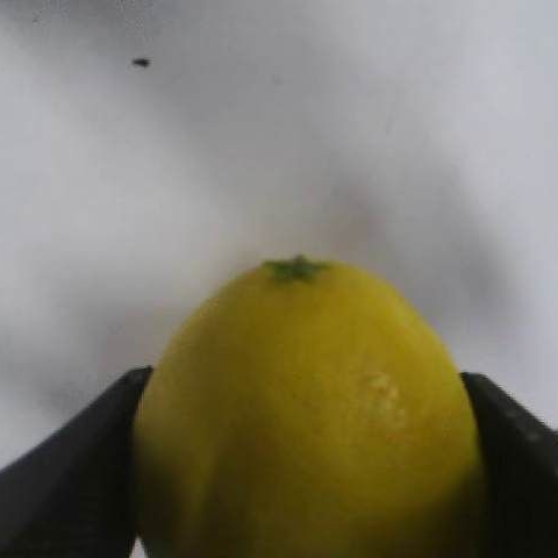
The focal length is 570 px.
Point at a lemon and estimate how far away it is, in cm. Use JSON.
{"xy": [305, 429], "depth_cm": 8.3}
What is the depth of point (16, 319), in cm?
13.4
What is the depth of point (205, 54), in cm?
12.1
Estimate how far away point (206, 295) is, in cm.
14.3
